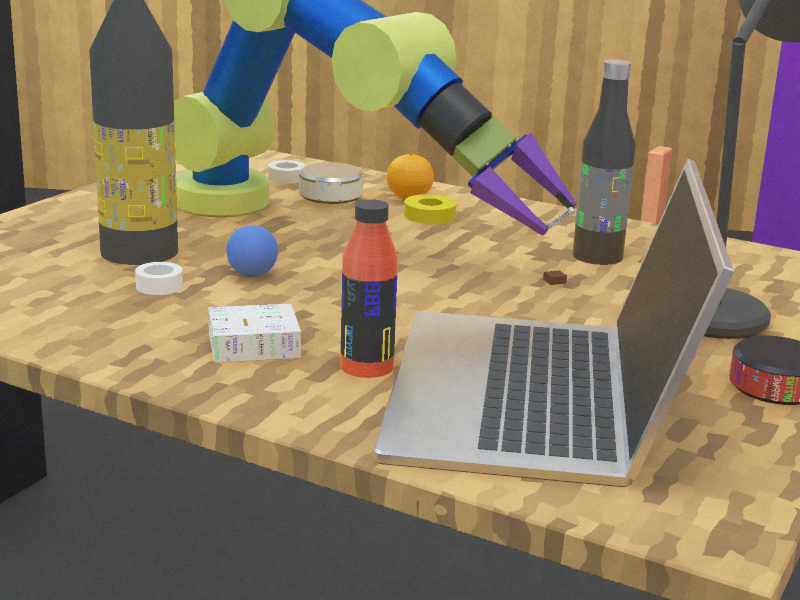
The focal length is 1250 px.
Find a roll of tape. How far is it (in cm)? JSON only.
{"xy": [159, 278], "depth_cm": 130.7}
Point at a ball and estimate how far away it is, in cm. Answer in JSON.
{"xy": [252, 250], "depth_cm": 133.9}
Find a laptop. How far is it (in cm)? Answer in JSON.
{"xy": [562, 371], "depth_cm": 114.2}
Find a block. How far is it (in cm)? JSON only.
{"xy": [555, 277], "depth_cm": 138.3}
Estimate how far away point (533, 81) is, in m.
4.238
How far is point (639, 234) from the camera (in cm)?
156.2
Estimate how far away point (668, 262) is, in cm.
109.3
